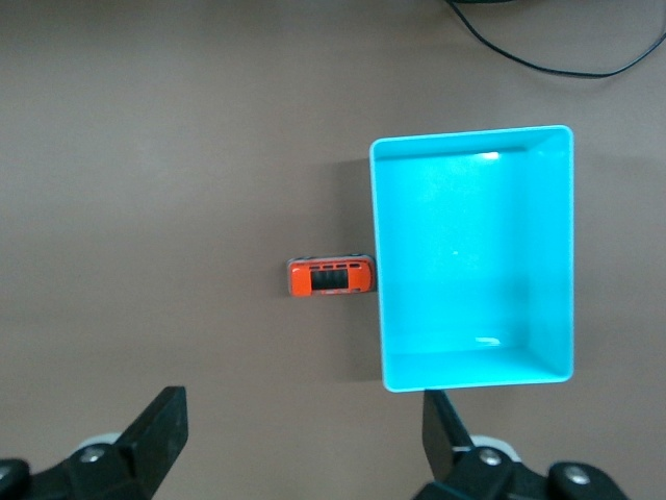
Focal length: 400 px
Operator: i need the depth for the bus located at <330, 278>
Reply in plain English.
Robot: About 55.0 cm from the camera.
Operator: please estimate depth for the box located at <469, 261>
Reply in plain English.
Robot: It's about 59.7 cm away.
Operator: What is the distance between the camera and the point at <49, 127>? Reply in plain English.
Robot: I'd estimate 59.1 cm.
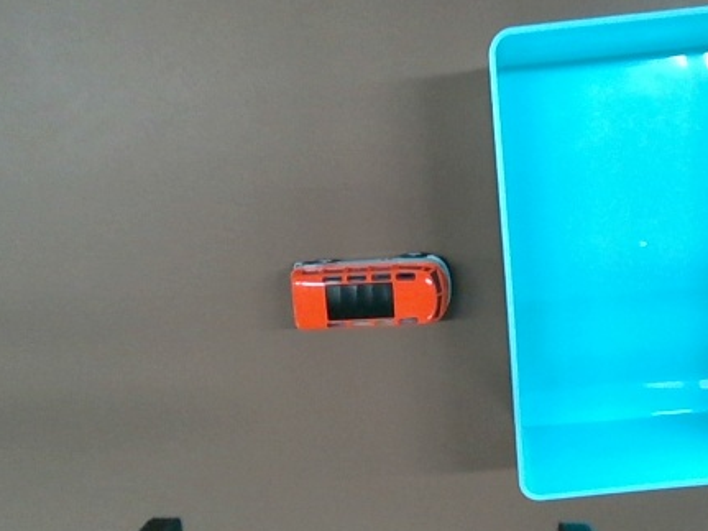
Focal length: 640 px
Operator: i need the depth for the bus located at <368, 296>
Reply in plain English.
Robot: About 47.3 cm from the camera.
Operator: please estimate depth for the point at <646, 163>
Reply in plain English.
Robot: It's about 48.4 cm away.
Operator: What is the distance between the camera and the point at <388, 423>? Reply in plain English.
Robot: I'd estimate 54.8 cm.
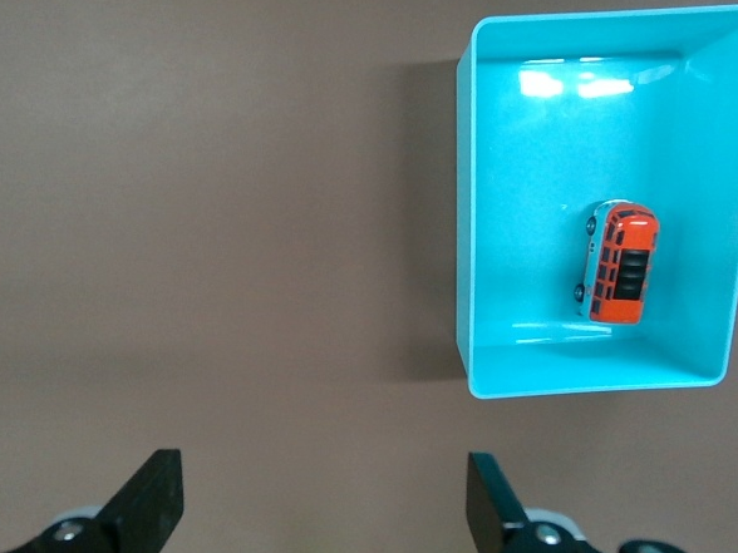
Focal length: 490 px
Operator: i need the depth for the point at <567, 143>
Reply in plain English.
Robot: About 49.6 cm from the camera.
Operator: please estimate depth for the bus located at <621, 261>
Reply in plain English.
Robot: It's about 47.1 cm away.
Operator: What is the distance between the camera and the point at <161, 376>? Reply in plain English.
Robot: I'd estimate 53.5 cm.
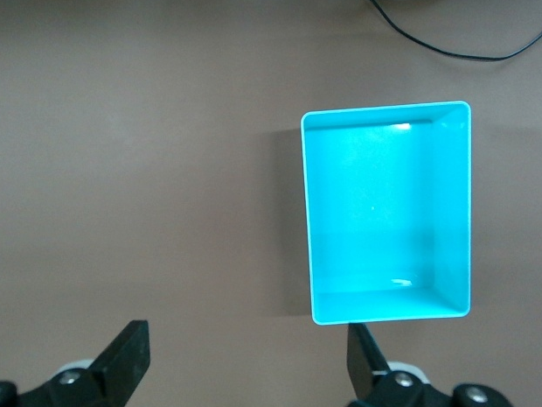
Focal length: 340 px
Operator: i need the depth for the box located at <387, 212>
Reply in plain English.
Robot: About 59.4 cm from the camera.
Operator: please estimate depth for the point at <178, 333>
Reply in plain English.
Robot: It's about 63.2 cm away.
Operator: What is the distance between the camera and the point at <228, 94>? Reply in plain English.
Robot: I'd estimate 58.3 cm.
